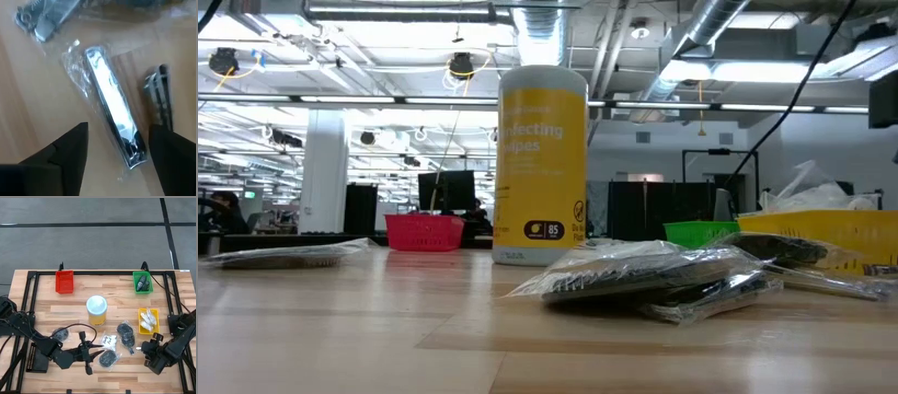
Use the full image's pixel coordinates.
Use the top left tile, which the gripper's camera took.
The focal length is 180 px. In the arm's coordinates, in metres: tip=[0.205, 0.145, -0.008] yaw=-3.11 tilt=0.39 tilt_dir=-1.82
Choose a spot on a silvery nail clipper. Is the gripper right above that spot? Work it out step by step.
Silvery nail clipper: at (111, 103)
Going straight down, the gripper lands at: (118, 128)
Error right in the picture ≈ -0.004 m
Error up in the picture ≈ 0.015 m
Picture right, in the arm's axes = (cos(yaw), sin(yaw)) = (cos(-3.11), sin(-3.11)) = (-1.000, -0.032)
Picture up, in the arm's axes = (-sin(yaw), cos(yaw)) = (0.032, -1.000)
Move = error right · picture right + error up · picture up = -0.004 · (-1.000, -0.032) + 0.015 · (0.032, -1.000) = (0.004, -0.015) m
Target = tip + move = (0.205, 0.145) + (0.004, -0.015) = (0.209, 0.130) m
Length of the move = √(0.004² + (-0.015)²) = 0.016 m
Lined up (within 0.02 m)? 0.016 < 0.02, so yes
